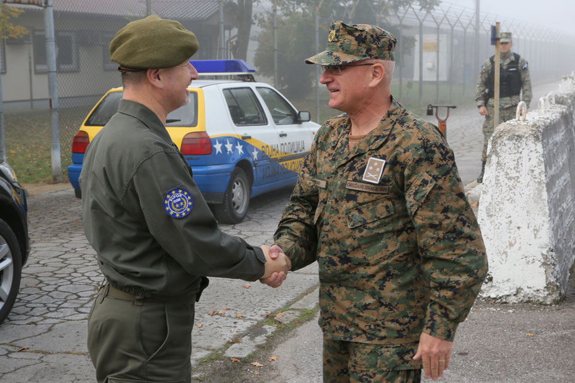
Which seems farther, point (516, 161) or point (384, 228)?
point (516, 161)

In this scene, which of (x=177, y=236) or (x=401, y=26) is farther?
(x=401, y=26)

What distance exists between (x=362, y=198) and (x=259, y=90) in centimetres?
677

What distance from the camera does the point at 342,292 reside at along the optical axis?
260 cm

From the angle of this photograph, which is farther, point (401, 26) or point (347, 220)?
point (401, 26)

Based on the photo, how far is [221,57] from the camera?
14.5 metres

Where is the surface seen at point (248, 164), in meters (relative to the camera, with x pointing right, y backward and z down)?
(-0.47, -8.35, -0.33)

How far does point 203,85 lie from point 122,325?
5.95 m

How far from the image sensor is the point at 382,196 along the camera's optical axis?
2.50 m

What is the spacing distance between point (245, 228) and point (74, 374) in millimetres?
4000

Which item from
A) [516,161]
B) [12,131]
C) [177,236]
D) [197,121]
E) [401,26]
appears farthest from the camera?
[401,26]

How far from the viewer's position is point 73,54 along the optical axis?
23406mm

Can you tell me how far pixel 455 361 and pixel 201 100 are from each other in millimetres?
4546

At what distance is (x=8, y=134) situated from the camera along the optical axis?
18.8m

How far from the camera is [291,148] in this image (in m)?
9.28

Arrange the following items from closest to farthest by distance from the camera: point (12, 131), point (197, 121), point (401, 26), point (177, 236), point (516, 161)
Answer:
point (177, 236), point (516, 161), point (197, 121), point (12, 131), point (401, 26)

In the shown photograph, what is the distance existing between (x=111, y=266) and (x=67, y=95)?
917 inches

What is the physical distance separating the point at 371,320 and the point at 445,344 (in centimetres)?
29

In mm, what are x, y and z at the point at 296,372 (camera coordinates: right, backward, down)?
(53, -4176, 1111)

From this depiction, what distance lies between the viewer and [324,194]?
2.71 m

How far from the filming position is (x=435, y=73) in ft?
93.1

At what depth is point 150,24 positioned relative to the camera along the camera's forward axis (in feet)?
8.05

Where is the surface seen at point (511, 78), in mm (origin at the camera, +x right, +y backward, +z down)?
(3475, -10547, -1758)
